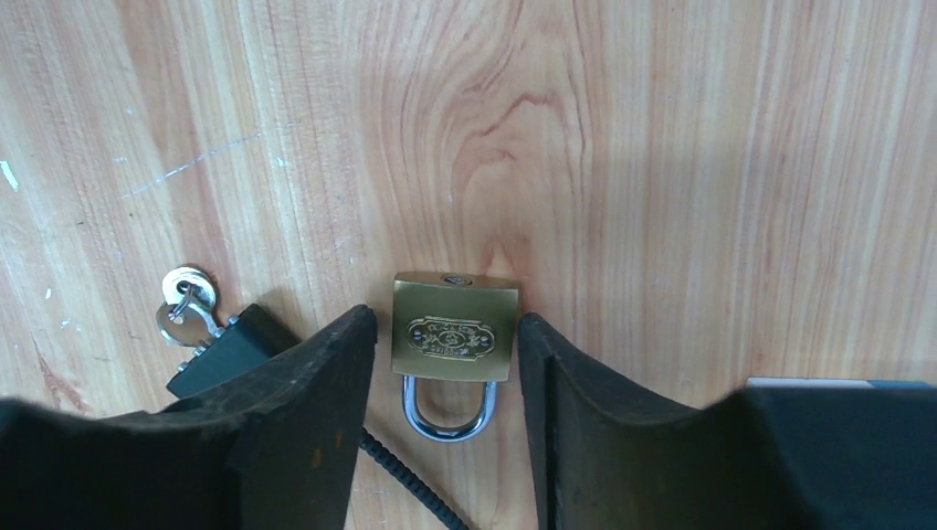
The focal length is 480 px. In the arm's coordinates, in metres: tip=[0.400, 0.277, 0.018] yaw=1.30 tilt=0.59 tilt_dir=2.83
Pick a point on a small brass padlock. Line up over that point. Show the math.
Small brass padlock: pixel (453, 308)
Where the gripper would land: (444, 319)
Gap right in the picture ≈ 0.003 m
Gap up in the picture ≈ 0.008 m
Picture right, in the arm's axes = (cos(yaw), sin(yaw)) = (cos(1.30), sin(1.30)) = (0.267, 0.964)
Picture up, in the arm's axes = (-sin(yaw), cos(yaw)) = (-0.964, 0.267)
Move = gap right · picture right + gap up · picture up = 0.003 · (0.267, 0.964) + 0.008 · (-0.964, 0.267) = (-0.007, 0.005) m
Goal = tip + move = (0.400, 0.277) + (-0.007, 0.005) = (0.393, 0.282) m
Distance to move = √((-0.007)² + 0.005²) = 0.009 m
Lined up before moving (within 0.02 m)? 0.009 < 0.02, so yes
